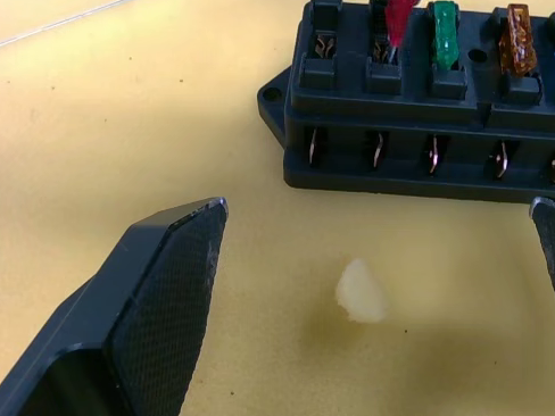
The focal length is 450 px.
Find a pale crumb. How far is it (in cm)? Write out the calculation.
Location: (361, 290)
Edge pixels: (343, 269), (376, 323)
Size in pixels = √((376 − 343)² + (323 − 269)²) = 63 px
Real size ≈ 1.5 cm
Distance = focal length × real size ÷ size in pixels = 450 × 1.5 ÷ 63 = 10.7 cm
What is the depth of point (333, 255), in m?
0.117
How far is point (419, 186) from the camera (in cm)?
11.5
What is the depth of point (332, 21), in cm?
11.4
